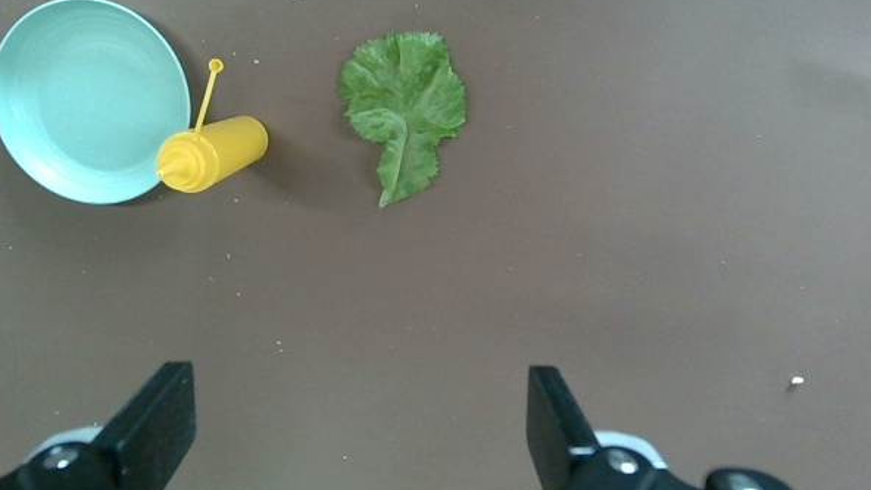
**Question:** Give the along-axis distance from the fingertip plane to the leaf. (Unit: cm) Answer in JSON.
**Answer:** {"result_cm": 39.3}

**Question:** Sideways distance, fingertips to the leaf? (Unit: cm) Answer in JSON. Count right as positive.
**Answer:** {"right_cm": 1.3}

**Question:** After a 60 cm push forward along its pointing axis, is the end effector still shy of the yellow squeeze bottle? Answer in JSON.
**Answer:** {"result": false}

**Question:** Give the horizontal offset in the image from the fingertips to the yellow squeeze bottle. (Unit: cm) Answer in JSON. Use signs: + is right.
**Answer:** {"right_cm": -13.5}

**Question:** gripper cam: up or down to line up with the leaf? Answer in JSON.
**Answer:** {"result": "up"}

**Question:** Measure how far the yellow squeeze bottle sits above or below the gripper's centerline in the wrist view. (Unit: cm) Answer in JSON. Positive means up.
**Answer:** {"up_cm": 4.2}

